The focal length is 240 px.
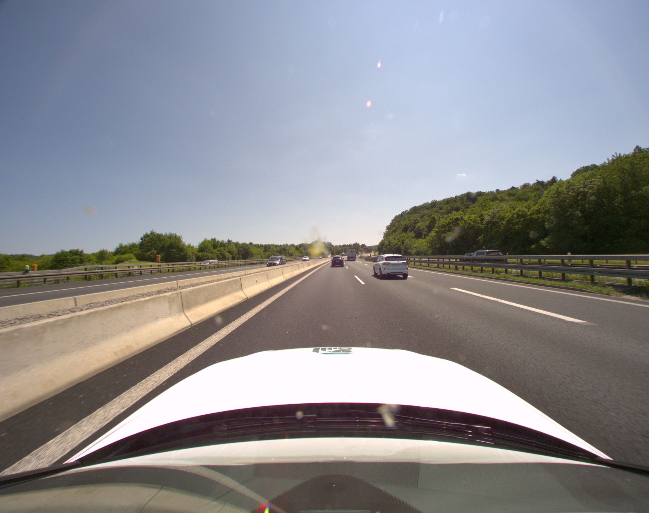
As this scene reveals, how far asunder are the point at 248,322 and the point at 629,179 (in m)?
59.9

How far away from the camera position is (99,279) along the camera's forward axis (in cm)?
1997

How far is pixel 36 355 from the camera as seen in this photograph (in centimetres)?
276

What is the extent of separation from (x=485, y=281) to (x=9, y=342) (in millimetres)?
16908

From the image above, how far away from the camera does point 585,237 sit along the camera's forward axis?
41.3 m

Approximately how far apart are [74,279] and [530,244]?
2692 inches

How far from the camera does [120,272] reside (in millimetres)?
21395

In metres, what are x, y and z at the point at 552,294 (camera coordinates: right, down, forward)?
(8.48, 1.46, 9.21)

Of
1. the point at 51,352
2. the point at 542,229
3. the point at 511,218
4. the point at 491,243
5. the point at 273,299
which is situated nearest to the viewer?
the point at 51,352

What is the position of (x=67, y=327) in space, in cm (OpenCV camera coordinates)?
(-332, 91, 309)

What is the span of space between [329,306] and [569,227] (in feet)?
188

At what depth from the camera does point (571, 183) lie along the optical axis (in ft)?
142

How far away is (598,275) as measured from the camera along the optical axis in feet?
32.2

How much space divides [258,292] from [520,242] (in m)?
58.5

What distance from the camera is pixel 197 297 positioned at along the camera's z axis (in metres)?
6.08

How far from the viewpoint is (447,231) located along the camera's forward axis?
74555mm

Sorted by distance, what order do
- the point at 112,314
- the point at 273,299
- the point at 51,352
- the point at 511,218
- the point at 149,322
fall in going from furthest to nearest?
the point at 511,218 > the point at 273,299 > the point at 149,322 > the point at 112,314 > the point at 51,352

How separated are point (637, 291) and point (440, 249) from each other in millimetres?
74227

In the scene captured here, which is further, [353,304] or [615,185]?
[615,185]

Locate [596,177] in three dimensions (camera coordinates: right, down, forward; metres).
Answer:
(44.02, -12.50, 39.92)

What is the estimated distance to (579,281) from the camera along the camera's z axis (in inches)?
418

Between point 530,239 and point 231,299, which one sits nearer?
point 231,299

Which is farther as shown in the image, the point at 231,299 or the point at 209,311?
the point at 231,299
